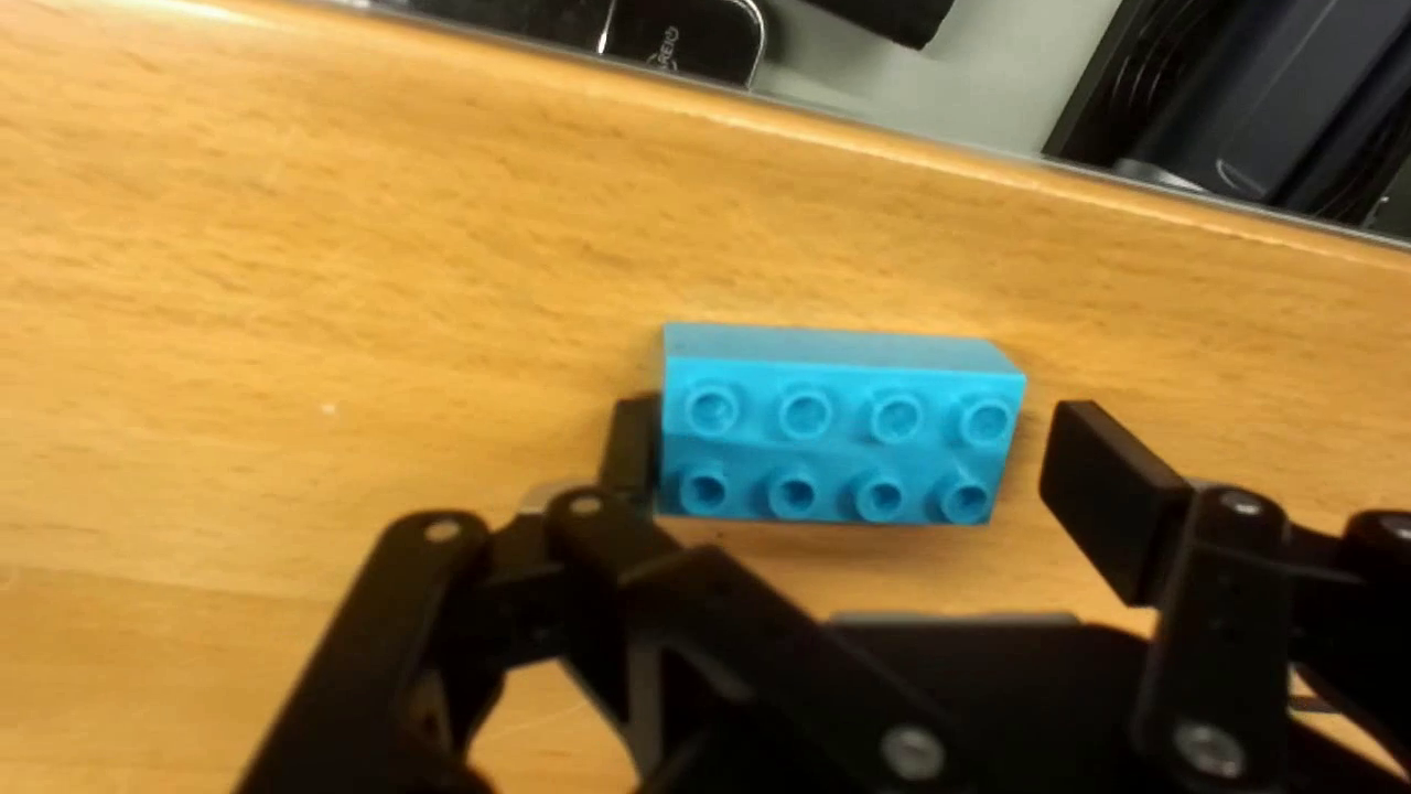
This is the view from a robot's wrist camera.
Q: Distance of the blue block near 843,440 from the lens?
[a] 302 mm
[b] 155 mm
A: b
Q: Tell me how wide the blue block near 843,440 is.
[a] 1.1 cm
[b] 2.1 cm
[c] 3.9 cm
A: c
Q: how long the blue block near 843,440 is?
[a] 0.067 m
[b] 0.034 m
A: a
